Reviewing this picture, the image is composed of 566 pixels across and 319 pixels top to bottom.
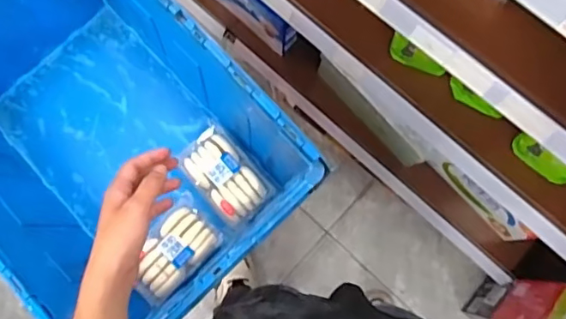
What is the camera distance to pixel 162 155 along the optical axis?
0.560 meters

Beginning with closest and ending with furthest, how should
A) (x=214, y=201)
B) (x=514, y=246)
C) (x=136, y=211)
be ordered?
1. (x=136, y=211)
2. (x=214, y=201)
3. (x=514, y=246)

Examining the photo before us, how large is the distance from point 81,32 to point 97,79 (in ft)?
0.363

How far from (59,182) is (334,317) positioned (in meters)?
0.717

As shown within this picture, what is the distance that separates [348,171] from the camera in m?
1.494

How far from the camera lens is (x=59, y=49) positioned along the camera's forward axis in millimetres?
1048

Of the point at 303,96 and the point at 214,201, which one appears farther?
the point at 303,96

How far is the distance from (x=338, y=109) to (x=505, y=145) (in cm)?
49.8

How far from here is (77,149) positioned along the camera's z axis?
1.013 meters

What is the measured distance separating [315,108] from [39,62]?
725mm

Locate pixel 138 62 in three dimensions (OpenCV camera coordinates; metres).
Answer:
(-0.288, -0.194, 1.050)

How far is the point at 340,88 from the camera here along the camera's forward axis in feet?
4.384

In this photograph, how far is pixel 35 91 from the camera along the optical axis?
3.423 ft

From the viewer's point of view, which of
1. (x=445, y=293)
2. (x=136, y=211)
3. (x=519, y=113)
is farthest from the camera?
(x=445, y=293)

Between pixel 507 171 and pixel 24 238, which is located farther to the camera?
pixel 507 171

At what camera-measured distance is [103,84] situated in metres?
1.044

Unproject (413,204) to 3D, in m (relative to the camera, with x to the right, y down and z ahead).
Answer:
(0.351, 0.120, 1.480)

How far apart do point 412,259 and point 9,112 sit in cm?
105.2

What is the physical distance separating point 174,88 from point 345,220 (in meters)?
0.661

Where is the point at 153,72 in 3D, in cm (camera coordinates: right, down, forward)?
(-25.4, -17.1, 104.2)

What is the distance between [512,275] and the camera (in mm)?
1329

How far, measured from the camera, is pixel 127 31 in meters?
1.064

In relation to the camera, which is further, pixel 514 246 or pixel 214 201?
pixel 514 246
